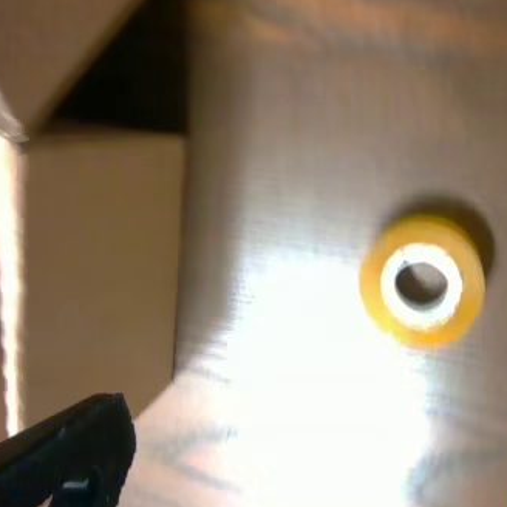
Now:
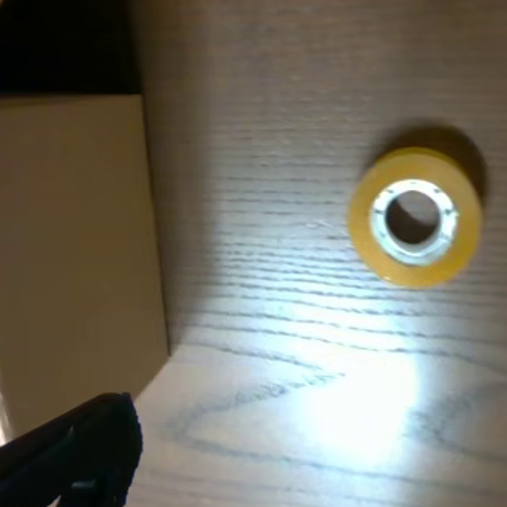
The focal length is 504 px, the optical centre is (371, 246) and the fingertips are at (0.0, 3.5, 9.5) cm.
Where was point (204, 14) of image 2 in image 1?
[254, 74]
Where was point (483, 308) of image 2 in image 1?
[477, 375]
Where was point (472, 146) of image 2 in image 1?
[482, 220]
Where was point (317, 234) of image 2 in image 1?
[329, 282]
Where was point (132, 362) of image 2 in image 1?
[137, 380]
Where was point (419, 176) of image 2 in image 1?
[431, 243]
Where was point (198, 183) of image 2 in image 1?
[226, 220]
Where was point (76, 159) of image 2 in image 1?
[123, 194]
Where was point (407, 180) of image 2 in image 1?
[420, 244]
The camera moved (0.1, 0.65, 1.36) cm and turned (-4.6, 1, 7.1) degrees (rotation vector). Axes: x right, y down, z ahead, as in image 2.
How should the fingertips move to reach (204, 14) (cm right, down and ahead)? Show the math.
Match in image 1: (254, 74)
Lens distortion: small
Without the rotation = (254, 74) rotated by (4.6, -1, -7.1) degrees = (217, 44)
Parallax in y = 44 - 14 = 30 px
Pixels from centre = 44 - 246 = -202 px
Depth = (focal length * move down - pixels from centre * move ahead) / parallax = (504 * 0.65 - (-202) * 1.36) / 30 = (327.6 - (-274.72)) / 30 = 602.32 / 30 = 20.1 cm
Right of the camera: about -6.7 cm
Down from the camera: about -9.4 cm
From the fingertips = (right, down, depth) - fingertips = (-6.7, -9.4, 20.1) - (0.0, 3.5, 9.5) = (-6.7, -12.9, 10.6) cm
Between the fingers? no
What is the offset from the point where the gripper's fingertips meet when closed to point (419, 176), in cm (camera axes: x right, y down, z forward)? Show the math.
Match in image 1: (431, 243)
Lens distortion: small
Without the rotation = (431, 243) rotated by (4.6, -1, -7.1) degrees = (419, 196)
Parallax in y = 196 - 176 = 20 px
Pixels from centre = 196 - 246 = -50 px
Depth = (focal length * move down - pixels from centre * move ahead) / parallax = (504 * 0.65 - (-50) * 1.36) / 20 = (327.6 - (-68)) / 20 = 395.6 / 20 = 19.8 cm
Right of the camera = (x - centre x) * depth / focal length = (419 - 371) * 19.8 / 504 = 1.9 cm
Down from the camera = (y - centre y) * depth / focal length = (176 - 246) * 19.8 / 504 = -2.8 cm
From the fingertips = (right, down, depth) - fingertips = (1.9, -2.8, 19.8) - (0.0, 3.5, 9.5) = (1.9, -6.3, 10.3) cm
Between the fingers? no
